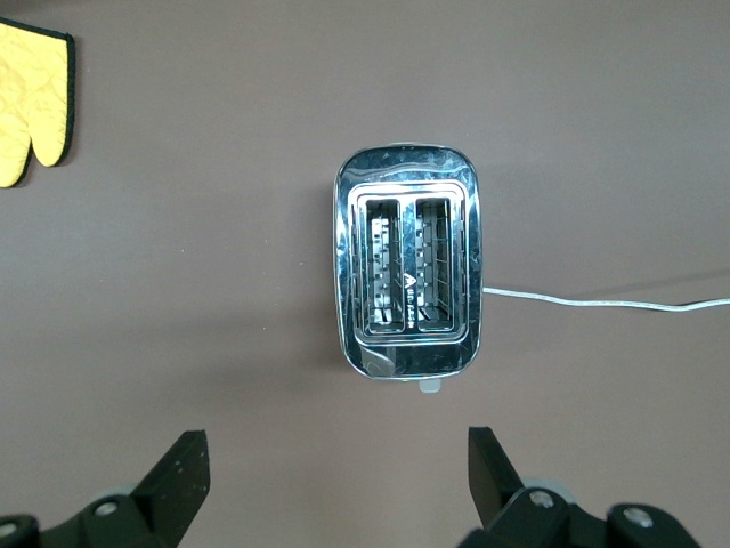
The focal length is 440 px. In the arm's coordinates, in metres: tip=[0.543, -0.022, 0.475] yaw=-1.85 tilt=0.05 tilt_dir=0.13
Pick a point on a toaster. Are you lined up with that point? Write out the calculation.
Toaster: at (408, 274)
Going straight down, the gripper lands at: (361, 313)
Error right in the image ≈ 0.051 m
Error up in the image ≈ 0.041 m
Image right, in the arm's axes = (cos(yaw), sin(yaw)) = (cos(-1.85), sin(-1.85)) = (-0.276, -0.961)
Image up, in the arm's axes = (-sin(yaw), cos(yaw)) = (0.961, -0.276)
Move = error right · image right + error up · image up = 0.051 · (-0.276, -0.961) + 0.041 · (0.961, -0.276) = (0.025, -0.060) m
Goal = tip + move = (0.543, -0.022) + (0.025, -0.060) = (0.568, -0.082) m
Distance to move = √(0.025² + (-0.060)²) = 0.065 m
Lined up (within 0.02 m)? 0.065 ≥ 0.02, so no
